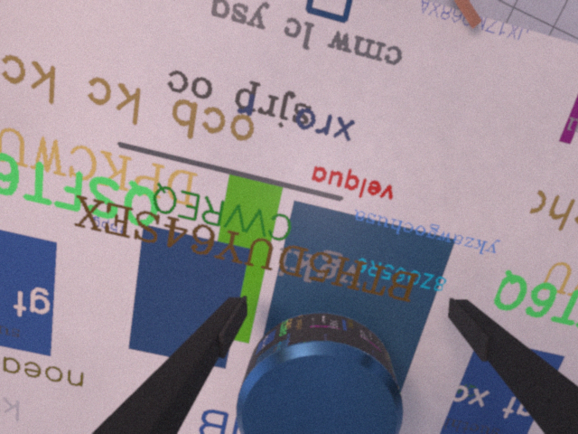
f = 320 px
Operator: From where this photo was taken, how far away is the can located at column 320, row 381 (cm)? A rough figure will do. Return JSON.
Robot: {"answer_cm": 15}
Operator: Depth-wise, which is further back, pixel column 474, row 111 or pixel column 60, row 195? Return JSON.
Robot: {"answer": "pixel column 60, row 195"}
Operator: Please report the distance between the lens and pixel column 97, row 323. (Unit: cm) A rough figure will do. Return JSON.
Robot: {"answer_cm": 20}
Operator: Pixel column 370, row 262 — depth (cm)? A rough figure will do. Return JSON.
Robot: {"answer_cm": 17}
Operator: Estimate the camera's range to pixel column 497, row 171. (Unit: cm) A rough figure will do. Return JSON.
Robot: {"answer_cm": 15}
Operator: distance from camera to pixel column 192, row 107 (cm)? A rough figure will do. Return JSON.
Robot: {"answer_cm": 16}
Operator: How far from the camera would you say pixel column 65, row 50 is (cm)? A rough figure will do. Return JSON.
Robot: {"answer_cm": 16}
